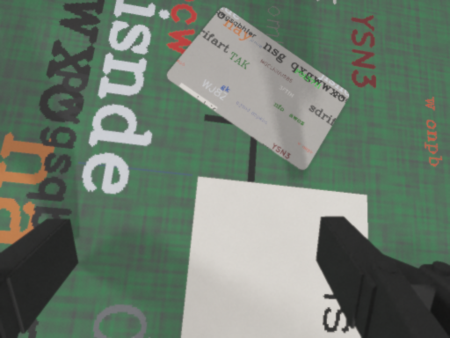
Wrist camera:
1. Which do the jaws come closer to, the spot at column 164, row 178 or the spot at column 271, row 79?
The spot at column 164, row 178 is nearer.
2. Next target the card near column 259, row 87: what gripper-frame move gets the fingertips there, in cm?
3.0 cm right, 5.7 cm up and 5.6 cm forward, gripper frame.
3. In the photo, does the spot at column 365, row 155 appear to the left of the hand? Answer yes or no.
No
4. Can you tell how far the spot at column 365, row 155 is from the camera, in cm?
15.3 cm from the camera.
